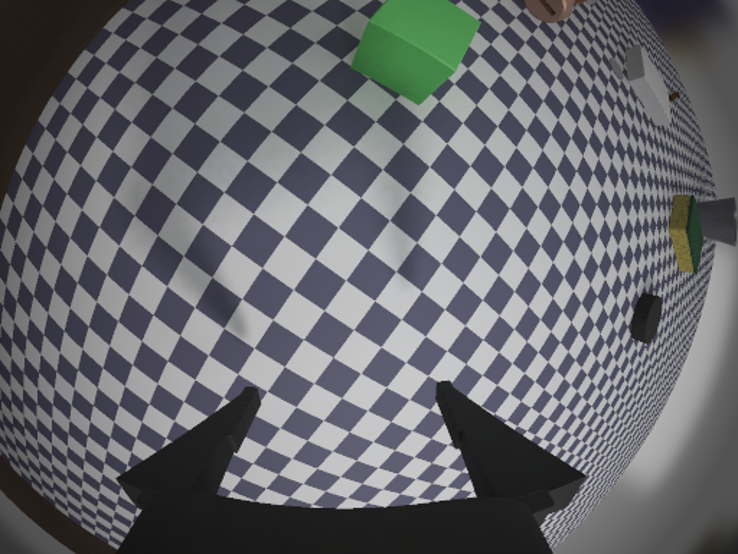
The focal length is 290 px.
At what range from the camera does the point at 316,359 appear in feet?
0.453

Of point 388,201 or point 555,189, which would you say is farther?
point 555,189

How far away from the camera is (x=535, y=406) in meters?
0.186

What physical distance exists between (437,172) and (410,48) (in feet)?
0.211

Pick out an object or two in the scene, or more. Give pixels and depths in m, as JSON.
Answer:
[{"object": "cap", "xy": [646, 318], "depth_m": 0.194}, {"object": "box", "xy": [637, 91], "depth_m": 0.173}, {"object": "block", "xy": [414, 45], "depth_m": 0.087}, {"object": "sponge", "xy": [686, 232], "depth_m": 0.192}]

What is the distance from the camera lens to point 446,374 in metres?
0.158

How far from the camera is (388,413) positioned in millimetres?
153

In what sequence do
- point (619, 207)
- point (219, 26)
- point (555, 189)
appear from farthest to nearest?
point (619, 207) > point (555, 189) > point (219, 26)

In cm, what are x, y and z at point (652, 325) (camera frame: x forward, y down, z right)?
(19.9, 5.1, 30.1)

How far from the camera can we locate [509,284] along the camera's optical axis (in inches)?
6.26

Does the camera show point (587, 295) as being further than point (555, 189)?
Yes

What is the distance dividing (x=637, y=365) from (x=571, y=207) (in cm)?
25.9

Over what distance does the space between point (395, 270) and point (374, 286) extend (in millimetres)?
13

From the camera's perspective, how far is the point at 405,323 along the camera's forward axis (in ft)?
0.480

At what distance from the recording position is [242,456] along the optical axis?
136 millimetres

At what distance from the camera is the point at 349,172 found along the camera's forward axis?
128mm

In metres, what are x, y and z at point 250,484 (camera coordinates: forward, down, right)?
(0.140, 0.132, -0.076)

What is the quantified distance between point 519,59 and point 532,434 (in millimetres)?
290
